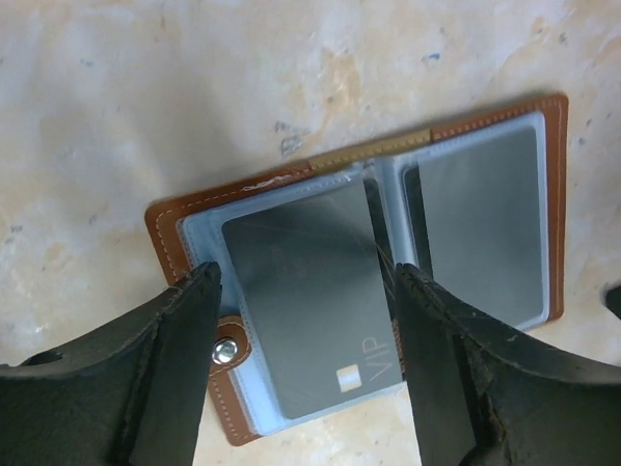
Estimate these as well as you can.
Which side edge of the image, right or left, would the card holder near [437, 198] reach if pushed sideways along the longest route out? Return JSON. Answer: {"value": "left"}
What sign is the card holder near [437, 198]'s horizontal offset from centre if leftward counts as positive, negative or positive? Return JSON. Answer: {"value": "negative"}
